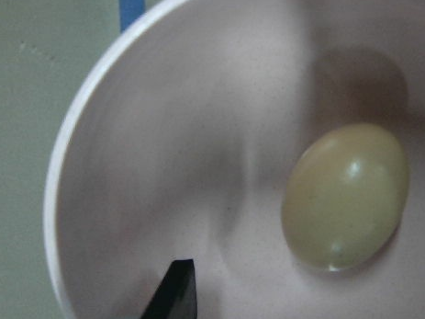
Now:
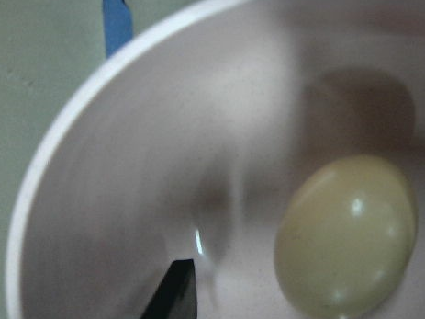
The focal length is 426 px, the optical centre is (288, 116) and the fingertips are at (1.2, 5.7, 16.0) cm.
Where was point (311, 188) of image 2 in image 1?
[315, 154]
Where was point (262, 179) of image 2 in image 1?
[270, 150]
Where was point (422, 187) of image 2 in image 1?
[414, 156]
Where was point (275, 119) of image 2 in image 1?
[283, 93]
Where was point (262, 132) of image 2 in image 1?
[270, 106]
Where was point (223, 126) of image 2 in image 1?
[234, 98]
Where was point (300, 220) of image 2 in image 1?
[303, 183]
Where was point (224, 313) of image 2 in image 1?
[234, 271]
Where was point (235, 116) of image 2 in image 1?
[246, 89]
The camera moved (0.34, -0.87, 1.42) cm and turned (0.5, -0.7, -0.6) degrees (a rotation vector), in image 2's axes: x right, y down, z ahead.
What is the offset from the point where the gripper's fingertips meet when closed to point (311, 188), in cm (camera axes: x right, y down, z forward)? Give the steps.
In image 1: (315, 154)
Lens distortion: small
With the camera's turn undone = (315, 154) rotated by (-0.5, 0.7, 0.6) degrees = (320, 158)
Shift in y = 158 - 188 = -30 px
Pixels from centre = 158 - 116 = 42 px
Depth = (focal length · move down - pixels from centre · move ahead) / shift = (426 · (-0.87) - 42 · 1.42) / (-30) = (-370.62 - 59.64) / (-30) = -430.26 / (-30) = 14.3 cm
Right of the camera = (x - centre x) · depth / focal length = (311 - 288) · 14.3 / 426 = 0.8 cm
Down from the camera = (y - centre y) · depth / focal length = (188 - 116) · 14.3 / 426 = 2.4 cm
From the fingertips = (right, down, depth) - fingertips = (0.8, 2.4, 14.3) - (1.2, 5.7, 16.0) = (-0.4, -3.3, -1.7) cm
Between the fingers? no
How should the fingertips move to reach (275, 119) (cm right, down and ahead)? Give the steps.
In image 1: (283, 93)
Lens distortion: small
With the camera's turn undone = (283, 93) rotated by (-0.5, 0.7, 0.6) degrees = (288, 97)
Shift in y = 97 - 119 = -22 px
Pixels from centre = 97 - 116 = -19 px
Depth = (focal length · move down - pixels from centre · move ahead) / shift = (426 · (-0.87) - (-19) · 1.42) / (-22) = (-370.62 - (-26.98)) / (-22) = -343.64 / (-22) = 15.6 cm
Right of the camera = (x - centre x) · depth / focal length = (275 - 288) · 15.6 / 426 = -0.5 cm
Down from the camera = (y - centre y) · depth / focal length = (119 - 116) · 15.6 / 426 = 0.1 cm
From the fingertips = (right, down, depth) - fingertips = (-0.5, 0.1, 15.6) - (1.2, 5.7, 16.0) = (-1.7, -5.6, -0.4) cm
Between the fingers? no
